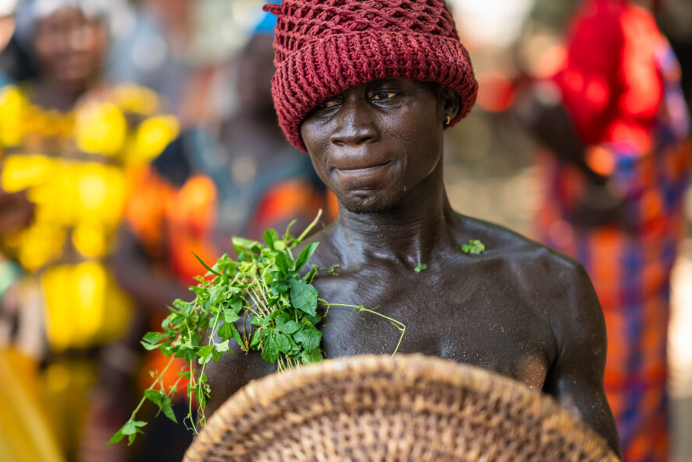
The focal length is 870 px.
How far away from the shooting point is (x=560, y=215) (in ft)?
14.7

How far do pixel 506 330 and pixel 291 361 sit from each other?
0.46 meters

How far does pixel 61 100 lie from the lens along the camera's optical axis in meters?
4.43

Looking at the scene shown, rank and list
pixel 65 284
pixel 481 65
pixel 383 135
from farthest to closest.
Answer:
pixel 481 65
pixel 65 284
pixel 383 135

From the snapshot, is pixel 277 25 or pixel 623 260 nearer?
pixel 277 25

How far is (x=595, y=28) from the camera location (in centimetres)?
424

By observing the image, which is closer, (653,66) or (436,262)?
(436,262)

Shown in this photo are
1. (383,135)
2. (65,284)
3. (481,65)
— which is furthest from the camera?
(481,65)

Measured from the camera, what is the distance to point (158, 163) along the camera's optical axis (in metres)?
3.72

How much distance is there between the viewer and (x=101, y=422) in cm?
388

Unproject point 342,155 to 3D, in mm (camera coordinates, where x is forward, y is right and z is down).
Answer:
(1742, -6, -150)

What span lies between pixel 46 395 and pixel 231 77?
2009 mm

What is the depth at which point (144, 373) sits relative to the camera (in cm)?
388

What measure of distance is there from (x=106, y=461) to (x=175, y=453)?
1.49 feet

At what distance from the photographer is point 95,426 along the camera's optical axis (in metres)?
3.92

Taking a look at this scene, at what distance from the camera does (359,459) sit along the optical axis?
140cm

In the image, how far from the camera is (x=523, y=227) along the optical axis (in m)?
10.1

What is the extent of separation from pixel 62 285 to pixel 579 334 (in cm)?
281

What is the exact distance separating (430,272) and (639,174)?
8.56 feet

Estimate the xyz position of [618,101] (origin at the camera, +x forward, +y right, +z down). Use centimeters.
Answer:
(427, 132, -63)

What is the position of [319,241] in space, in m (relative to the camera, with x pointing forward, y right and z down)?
(1.99, -0.06, 0.02)

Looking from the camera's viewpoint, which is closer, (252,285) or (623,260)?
(252,285)

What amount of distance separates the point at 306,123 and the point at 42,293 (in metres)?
2.59
